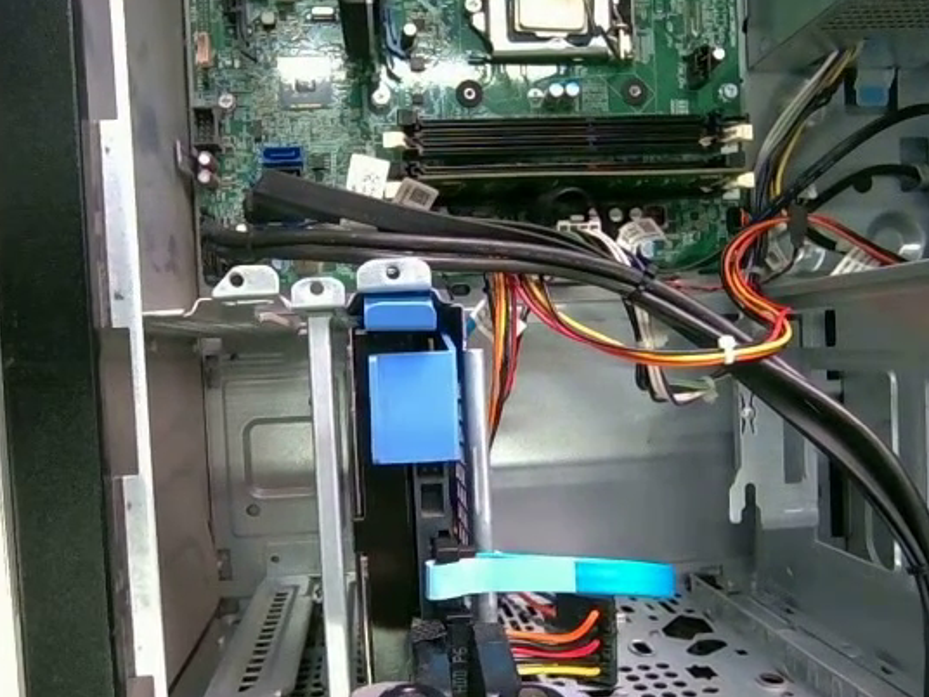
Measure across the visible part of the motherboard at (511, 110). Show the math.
True size: about 24.3 cm
Edge pixels: (193, 110), (742, 110)
Size in the image = 742 - 193 = 549 px
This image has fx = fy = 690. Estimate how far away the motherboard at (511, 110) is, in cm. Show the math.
Depth = focal length * true size / size in the image = 690 * 24.3 / 549 = 30.5 cm
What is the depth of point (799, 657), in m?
0.236
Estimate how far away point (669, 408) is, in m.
0.329
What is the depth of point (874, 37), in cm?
28.9
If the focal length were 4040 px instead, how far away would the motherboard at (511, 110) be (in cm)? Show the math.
Depth = focal length * true size / size in the image = 4040 * 24.3 / 549 = 178.8 cm
